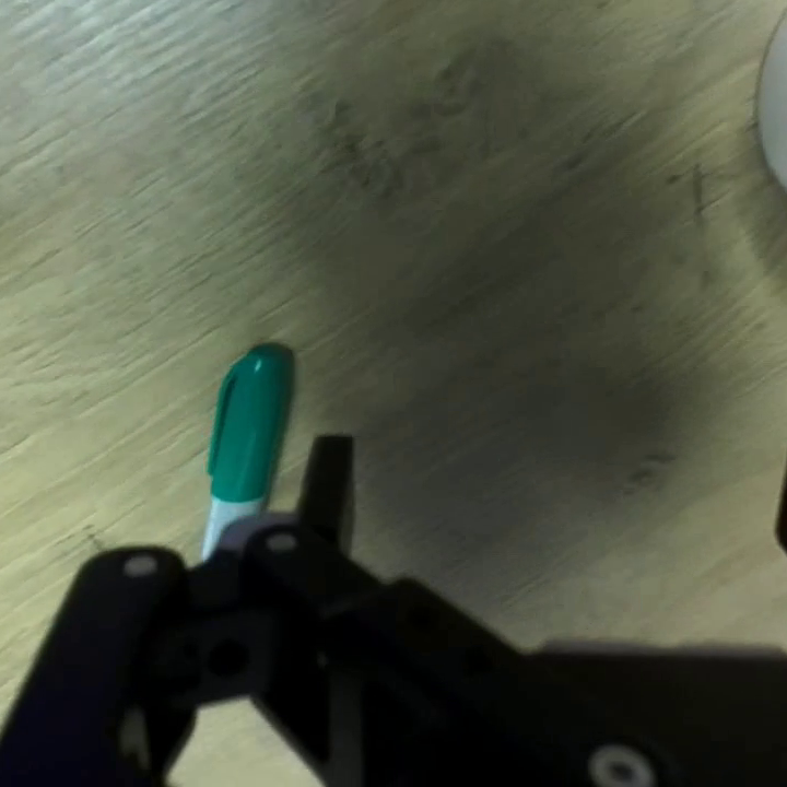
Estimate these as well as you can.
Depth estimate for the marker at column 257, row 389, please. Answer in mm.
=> 259 mm
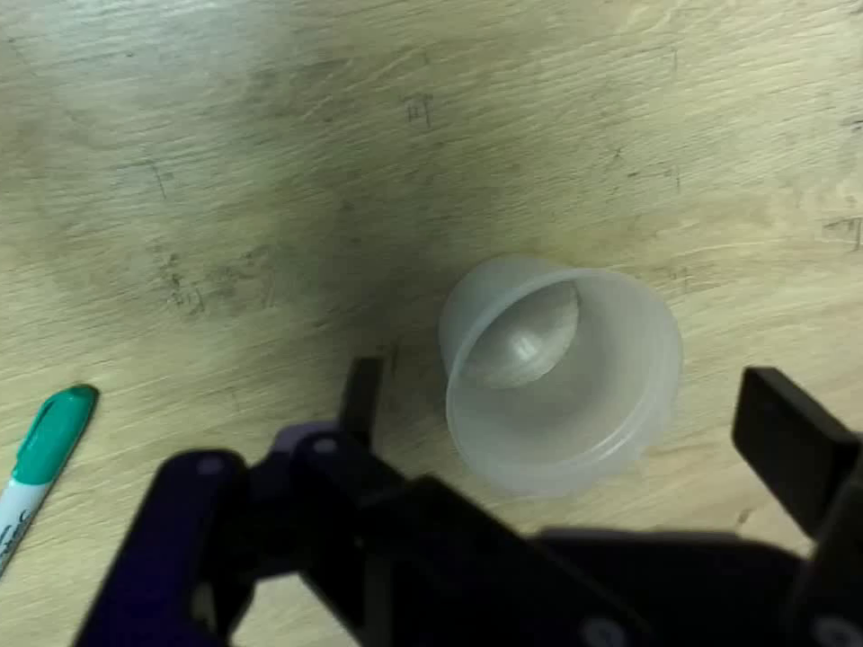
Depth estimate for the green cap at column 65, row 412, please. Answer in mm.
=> 316 mm
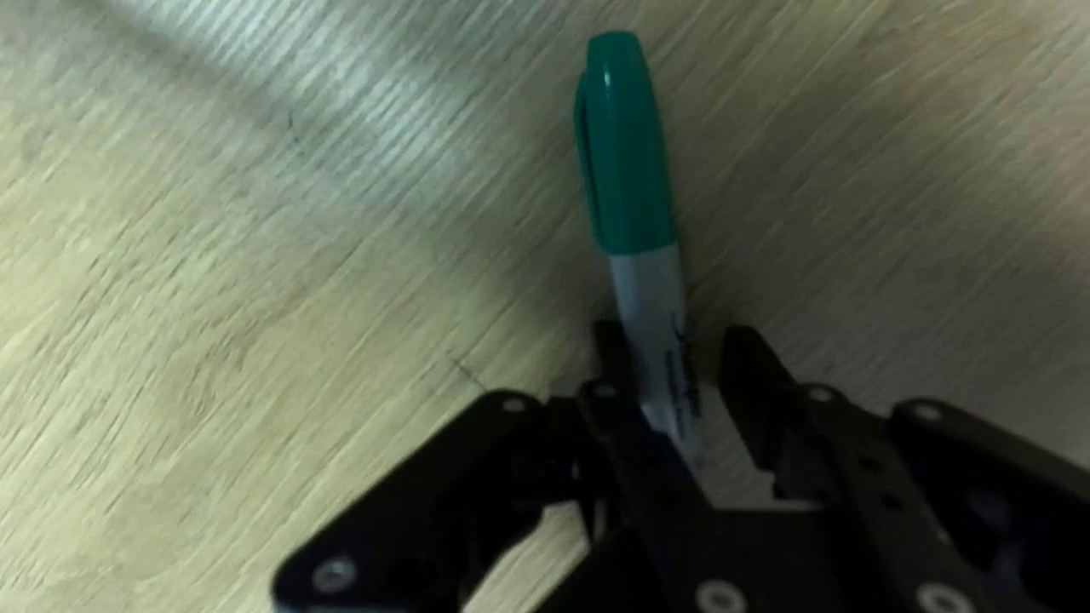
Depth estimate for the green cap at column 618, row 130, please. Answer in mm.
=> 147 mm
